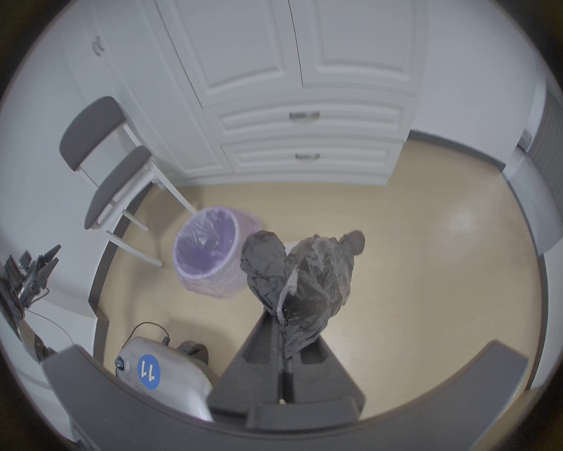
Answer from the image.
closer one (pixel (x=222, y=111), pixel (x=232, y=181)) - Pixel (x=222, y=111).
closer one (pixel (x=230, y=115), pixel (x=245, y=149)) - Pixel (x=230, y=115).
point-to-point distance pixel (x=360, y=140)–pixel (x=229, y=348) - 919 mm.
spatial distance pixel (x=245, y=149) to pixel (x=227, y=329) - 754 mm.
